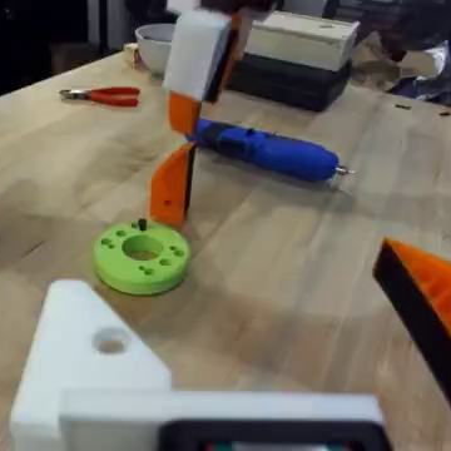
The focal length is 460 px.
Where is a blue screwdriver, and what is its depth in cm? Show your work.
Position in the image: (292, 157)
Opposite edges: (267, 168), (277, 135)
Size in the image = sqrt((277 - 267)^2 + (168 - 135)^2) = 34 px
Real size: about 4.3 cm
Depth = focal length * real size / size in the image = 460 * 4.3 / 34 = 58.2 cm
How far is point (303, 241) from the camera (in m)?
0.481
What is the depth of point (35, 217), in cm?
48.6
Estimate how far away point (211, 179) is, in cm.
57.1
